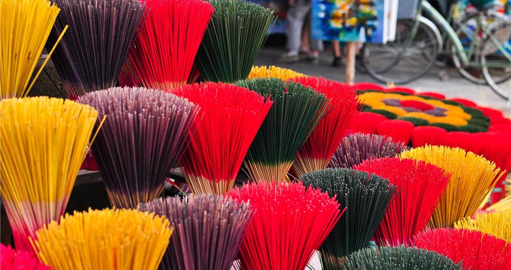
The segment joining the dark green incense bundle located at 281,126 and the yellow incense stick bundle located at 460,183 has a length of 1.9 ft.
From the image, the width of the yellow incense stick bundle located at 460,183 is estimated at 0.7 ft.
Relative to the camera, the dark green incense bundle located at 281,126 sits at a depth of 7.0 ft.
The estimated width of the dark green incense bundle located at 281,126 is 0.8 ft.
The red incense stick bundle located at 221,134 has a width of 0.8 ft.
